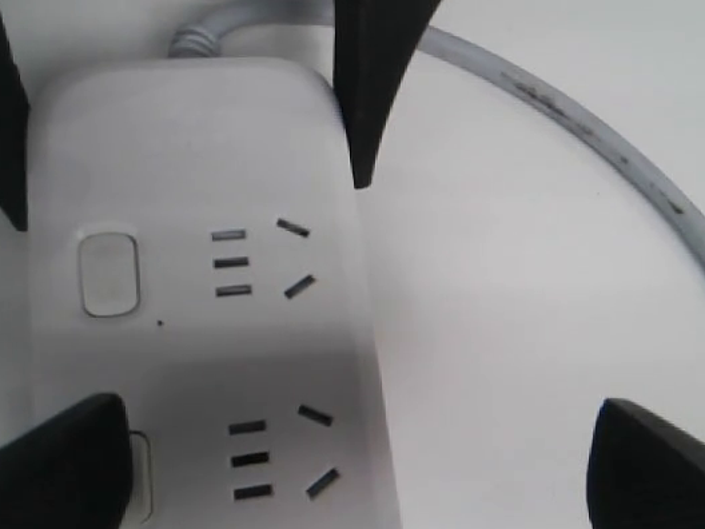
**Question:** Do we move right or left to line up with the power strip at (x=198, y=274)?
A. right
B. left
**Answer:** B

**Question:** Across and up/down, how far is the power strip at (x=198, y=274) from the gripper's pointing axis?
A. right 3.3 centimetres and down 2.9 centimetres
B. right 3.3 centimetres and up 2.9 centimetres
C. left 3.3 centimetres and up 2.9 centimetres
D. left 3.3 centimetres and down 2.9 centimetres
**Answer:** C

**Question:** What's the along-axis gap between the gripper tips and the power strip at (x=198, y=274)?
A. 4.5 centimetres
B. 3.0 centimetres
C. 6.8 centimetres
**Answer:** B

